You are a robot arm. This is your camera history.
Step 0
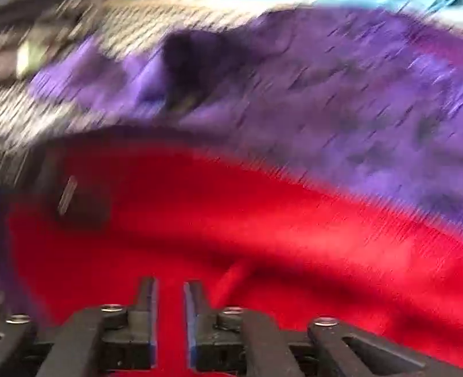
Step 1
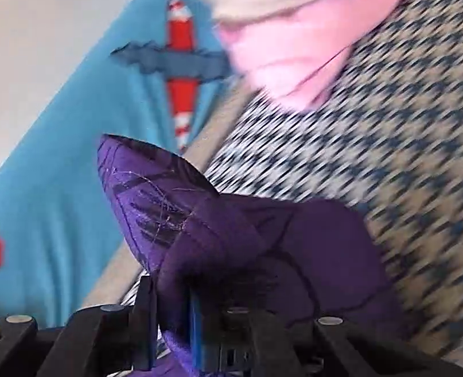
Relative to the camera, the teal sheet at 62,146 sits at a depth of 43.9 centimetres.
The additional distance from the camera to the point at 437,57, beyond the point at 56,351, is 21.0 centimetres.
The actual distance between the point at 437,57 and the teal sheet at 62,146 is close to 37.6 centimetres.
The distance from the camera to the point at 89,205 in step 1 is 43.9 centimetres.
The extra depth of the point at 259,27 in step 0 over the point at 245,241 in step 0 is 22.5 centimetres.
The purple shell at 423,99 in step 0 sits 35.7 centimetres from the camera.
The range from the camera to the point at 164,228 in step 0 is 23.2 centimetres.
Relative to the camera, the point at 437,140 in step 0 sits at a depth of 30.9 centimetres.
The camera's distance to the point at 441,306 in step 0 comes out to 18.6 centimetres.
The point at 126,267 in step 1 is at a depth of 41.6 centimetres.
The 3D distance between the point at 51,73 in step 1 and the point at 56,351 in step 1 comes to 51.5 centimetres.
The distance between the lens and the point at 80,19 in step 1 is 52.3 centimetres.
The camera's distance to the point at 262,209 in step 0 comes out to 24.2 centimetres.
